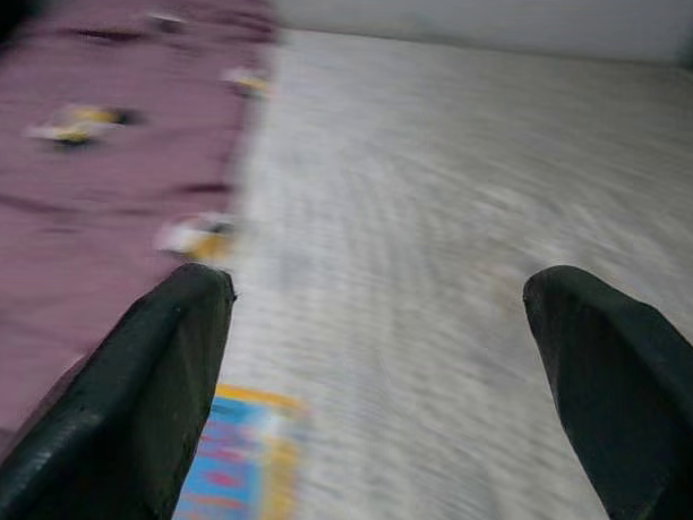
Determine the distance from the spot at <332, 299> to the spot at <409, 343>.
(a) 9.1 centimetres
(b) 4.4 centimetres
a
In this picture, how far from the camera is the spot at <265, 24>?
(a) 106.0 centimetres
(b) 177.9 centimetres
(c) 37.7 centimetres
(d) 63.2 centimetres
a
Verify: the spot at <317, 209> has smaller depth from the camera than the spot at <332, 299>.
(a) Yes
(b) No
b
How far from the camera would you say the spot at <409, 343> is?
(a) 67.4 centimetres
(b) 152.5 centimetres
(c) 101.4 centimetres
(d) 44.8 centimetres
d
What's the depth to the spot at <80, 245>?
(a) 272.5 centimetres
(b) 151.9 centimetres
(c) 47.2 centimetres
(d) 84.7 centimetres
c
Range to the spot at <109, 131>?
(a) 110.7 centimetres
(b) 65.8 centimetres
b
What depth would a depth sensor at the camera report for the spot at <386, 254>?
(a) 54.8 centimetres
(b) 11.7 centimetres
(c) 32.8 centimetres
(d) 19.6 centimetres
a
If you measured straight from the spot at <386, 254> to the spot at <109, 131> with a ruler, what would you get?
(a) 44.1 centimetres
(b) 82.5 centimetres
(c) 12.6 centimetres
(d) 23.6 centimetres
a
